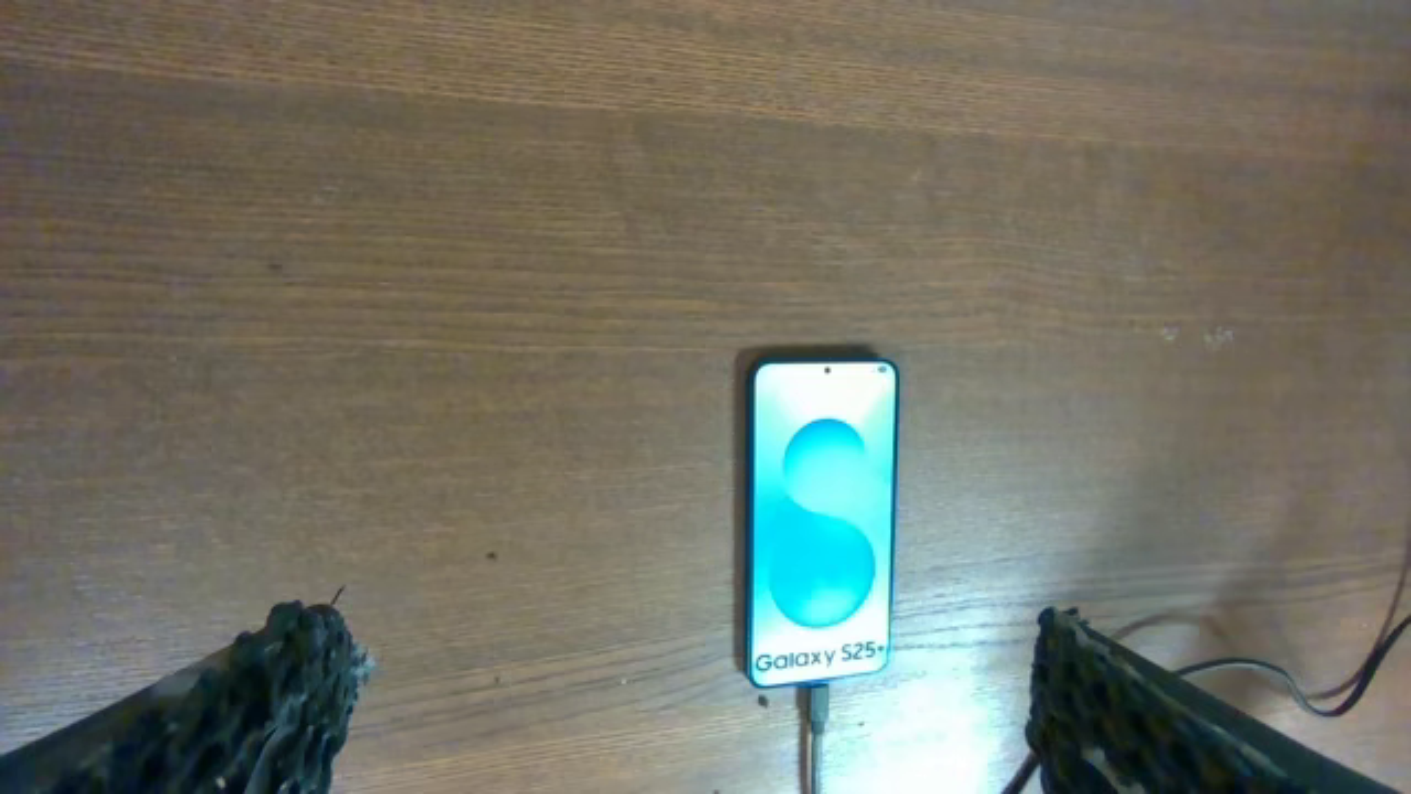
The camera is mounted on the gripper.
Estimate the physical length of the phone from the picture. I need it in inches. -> 6.1 inches
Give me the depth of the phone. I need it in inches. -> 13.2 inches
